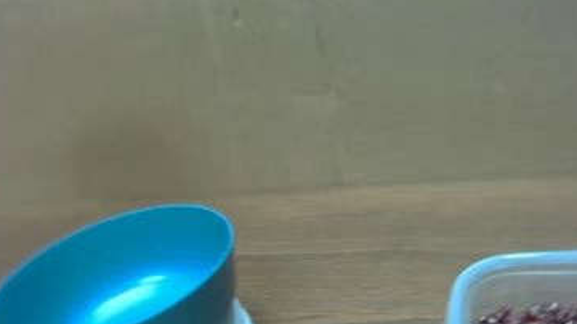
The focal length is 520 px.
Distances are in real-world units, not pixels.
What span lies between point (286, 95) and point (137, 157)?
247mm

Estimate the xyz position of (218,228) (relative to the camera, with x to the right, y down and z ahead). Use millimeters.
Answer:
(-53, 51, 400)

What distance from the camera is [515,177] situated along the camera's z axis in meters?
0.59

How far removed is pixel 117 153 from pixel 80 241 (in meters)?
0.35

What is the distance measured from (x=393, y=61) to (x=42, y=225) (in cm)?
53.5

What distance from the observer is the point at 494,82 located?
559 millimetres

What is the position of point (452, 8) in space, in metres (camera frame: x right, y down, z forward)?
(0.174, -0.162, 0.546)

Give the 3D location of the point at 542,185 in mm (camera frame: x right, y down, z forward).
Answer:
(280, 26, 558)

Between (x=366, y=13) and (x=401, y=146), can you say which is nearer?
(x=366, y=13)

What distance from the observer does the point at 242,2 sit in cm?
61.7

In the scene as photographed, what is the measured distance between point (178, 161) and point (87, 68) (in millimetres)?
174

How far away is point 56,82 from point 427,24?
1.667 ft

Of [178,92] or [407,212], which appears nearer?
[407,212]

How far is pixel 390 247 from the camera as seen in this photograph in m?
0.50

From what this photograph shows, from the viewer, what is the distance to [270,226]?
599 millimetres

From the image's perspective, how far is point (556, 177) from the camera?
56.7 cm

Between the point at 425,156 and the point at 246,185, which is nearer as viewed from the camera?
the point at 425,156

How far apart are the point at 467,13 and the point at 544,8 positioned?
75mm

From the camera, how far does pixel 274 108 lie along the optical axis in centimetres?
65.3

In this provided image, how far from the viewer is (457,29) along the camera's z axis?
55.2 cm

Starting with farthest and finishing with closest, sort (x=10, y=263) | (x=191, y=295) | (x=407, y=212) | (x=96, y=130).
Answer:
1. (x=96, y=130)
2. (x=10, y=263)
3. (x=407, y=212)
4. (x=191, y=295)

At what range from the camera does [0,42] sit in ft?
2.46

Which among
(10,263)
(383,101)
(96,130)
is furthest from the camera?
(96,130)
